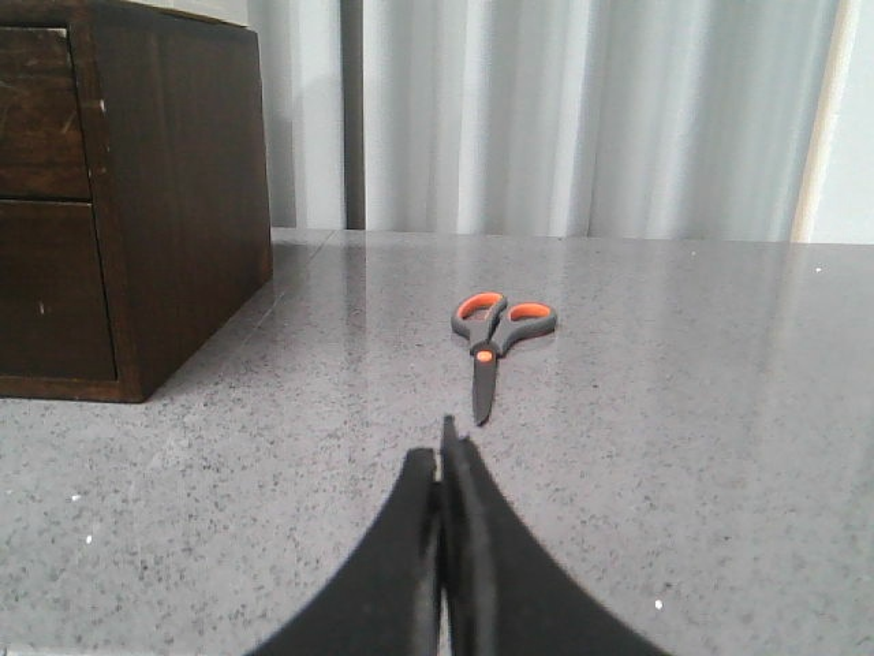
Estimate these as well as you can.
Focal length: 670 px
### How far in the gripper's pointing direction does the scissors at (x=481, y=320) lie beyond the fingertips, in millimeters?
about 388 millimeters

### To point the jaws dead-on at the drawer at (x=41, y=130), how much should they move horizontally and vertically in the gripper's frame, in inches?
7.7 inches left; 1.5 inches up

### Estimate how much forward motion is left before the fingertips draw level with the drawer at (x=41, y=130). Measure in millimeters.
about 240 millimeters

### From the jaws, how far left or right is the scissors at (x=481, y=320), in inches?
1.3 inches right

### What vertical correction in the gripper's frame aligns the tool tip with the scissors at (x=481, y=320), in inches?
4.6 inches down

